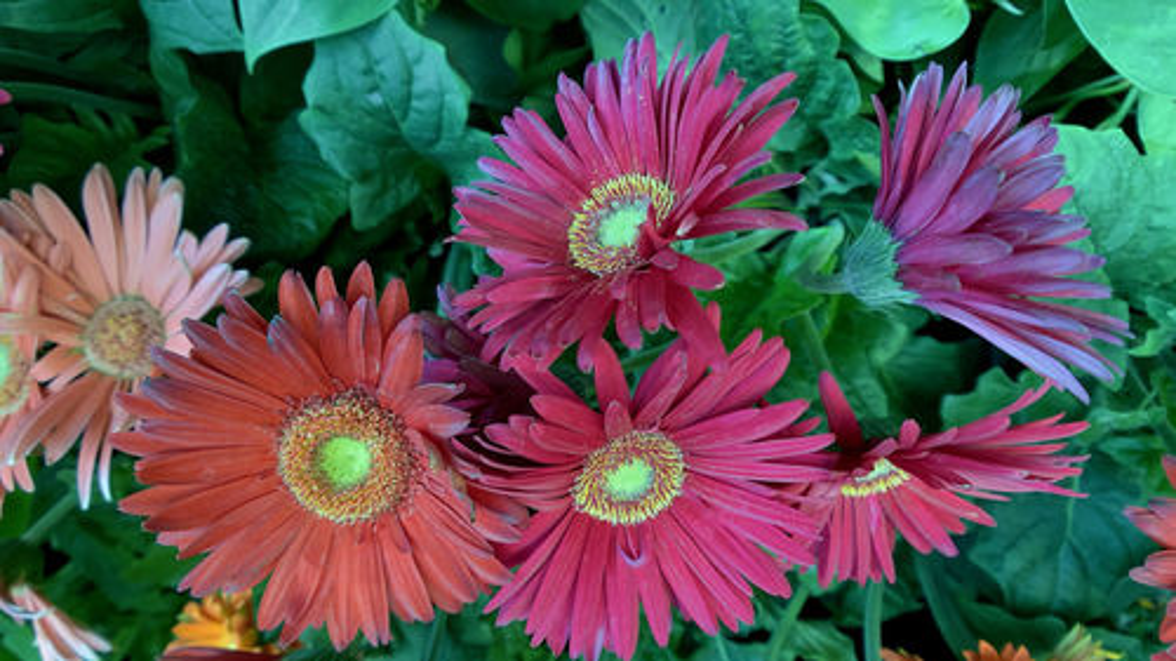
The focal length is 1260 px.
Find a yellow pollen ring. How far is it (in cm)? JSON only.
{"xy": [346, 457], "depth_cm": 32.0}
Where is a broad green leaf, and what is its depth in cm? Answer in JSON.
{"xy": [389, 116], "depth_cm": 39.2}
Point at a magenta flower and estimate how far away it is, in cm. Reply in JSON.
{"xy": [619, 203], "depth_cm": 31.2}
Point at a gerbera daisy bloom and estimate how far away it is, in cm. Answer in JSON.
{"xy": [313, 464], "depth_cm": 32.6}
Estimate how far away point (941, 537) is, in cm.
33.6
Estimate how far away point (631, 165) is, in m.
0.307
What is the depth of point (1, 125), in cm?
41.8
